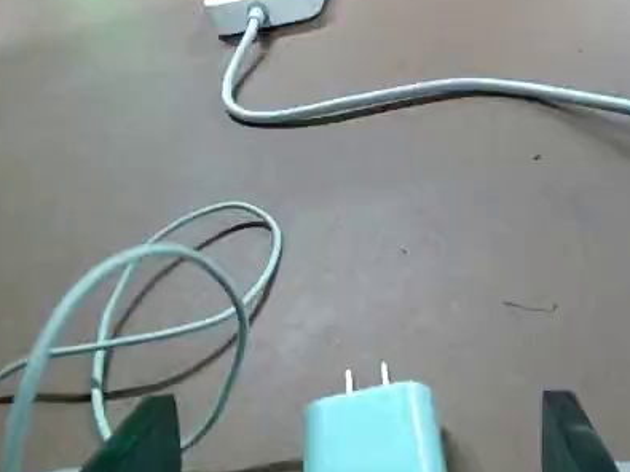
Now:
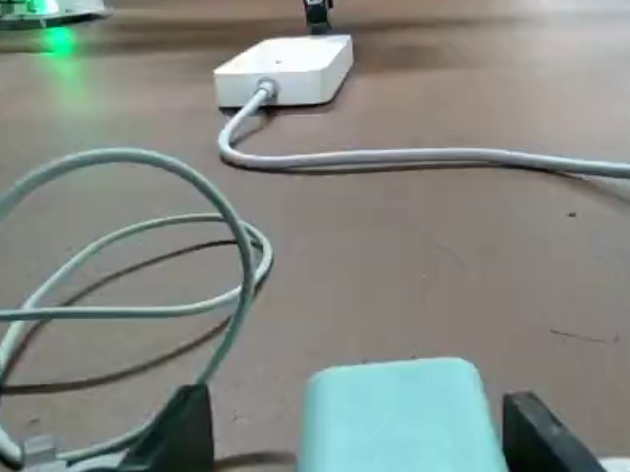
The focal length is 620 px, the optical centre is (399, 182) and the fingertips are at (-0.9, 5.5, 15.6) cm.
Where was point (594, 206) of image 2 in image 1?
[560, 140]
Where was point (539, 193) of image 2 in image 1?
[512, 127]
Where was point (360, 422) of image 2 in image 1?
[342, 446]
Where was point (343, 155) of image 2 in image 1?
[335, 102]
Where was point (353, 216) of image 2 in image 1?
[347, 178]
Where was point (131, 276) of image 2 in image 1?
[168, 279]
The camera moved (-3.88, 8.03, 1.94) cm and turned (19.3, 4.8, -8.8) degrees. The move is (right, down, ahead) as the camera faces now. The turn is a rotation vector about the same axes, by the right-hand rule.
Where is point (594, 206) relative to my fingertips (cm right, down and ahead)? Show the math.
Match in image 1: (560, 140)
Lens distortion: small
Without the rotation = (560, 140) rotated by (-19.3, -4.8, 8.8) degrees = (499, 373)
Shift in y = 373 - 206 = 167 px
Pixels from centre = 373 - 182 = 191 px
Depth = (focal length * move down - pixels from centre * move ahead) / shift = (620 * 8.03 - 191 * 1.94) / 167 = (4978.6 - 370.54) / 167 = 4608.06 / 167 = 27.6 cm
Right of the camera = (x - centre x) * depth / focal length = (594 - 399) * 27.6 / 620 = 8.7 cm
Down from the camera = (y - centre y) * depth / focal length = (206 - 182) * 27.6 / 620 = 1.1 cm
Offset = (right, down, depth) - fingertips = (8.7, 1.1, 27.6) - (-0.9, 5.5, 15.6) = (9.6, -4.4, 12.0) cm
Is that point where the fingertips would close? no
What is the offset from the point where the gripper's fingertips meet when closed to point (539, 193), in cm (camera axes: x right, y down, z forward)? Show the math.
Match in image 1: (512, 127)
Lens distortion: small
Without the rotation = (512, 127) rotated by (-19.3, -4.8, 8.8) degrees = (452, 352)
Shift in y = 352 - 193 = 159 px
Pixels from centre = 352 - 182 = 170 px
Depth = (focal length * move down - pixels from centre * move ahead) / shift = (620 * 8.03 - 170 * 1.94) / 159 = (4978.6 - 329.8) / 159 = 4648.8 / 159 = 29.2 cm
Right of the camera = (x - centre x) * depth / focal length = (539 - 399) * 29.2 / 620 = 6.6 cm
Down from the camera = (y - centre y) * depth / focal length = (193 - 182) * 29.2 / 620 = 0.5 cm
Offset = (right, down, depth) - fingertips = (6.6, 0.5, 29.2) - (-0.9, 5.5, 15.6) = (7.5, -5.0, 13.6) cm
Is that point where the fingertips would close? no
